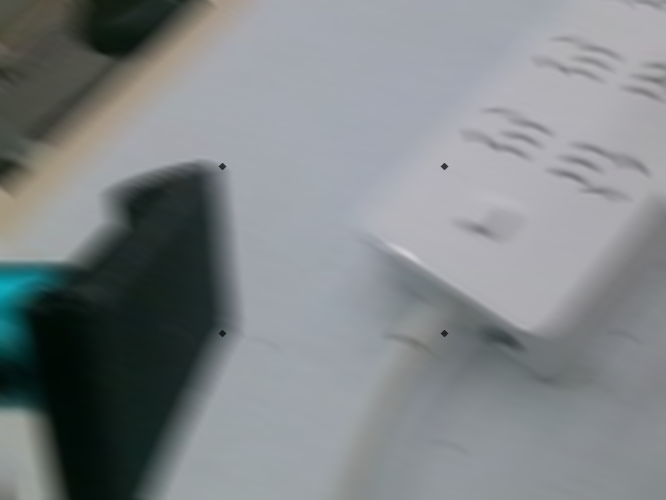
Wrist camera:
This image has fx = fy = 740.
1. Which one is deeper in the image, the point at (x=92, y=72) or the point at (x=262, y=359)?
the point at (x=92, y=72)
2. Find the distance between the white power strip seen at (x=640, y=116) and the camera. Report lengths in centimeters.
~23.2 cm
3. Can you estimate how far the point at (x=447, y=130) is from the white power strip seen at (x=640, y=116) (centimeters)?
~6.9 cm
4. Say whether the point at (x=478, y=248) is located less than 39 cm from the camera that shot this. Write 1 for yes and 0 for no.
1
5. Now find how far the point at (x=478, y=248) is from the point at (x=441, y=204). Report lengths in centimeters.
~2.5 cm
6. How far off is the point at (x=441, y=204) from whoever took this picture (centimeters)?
~24.6 cm
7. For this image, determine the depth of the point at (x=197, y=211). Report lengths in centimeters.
~9.9 cm
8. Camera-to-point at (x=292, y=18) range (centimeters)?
~42.4 cm
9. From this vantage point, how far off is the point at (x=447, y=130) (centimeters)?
~26.8 cm
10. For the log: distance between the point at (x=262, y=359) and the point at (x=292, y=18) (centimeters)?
~22.6 cm
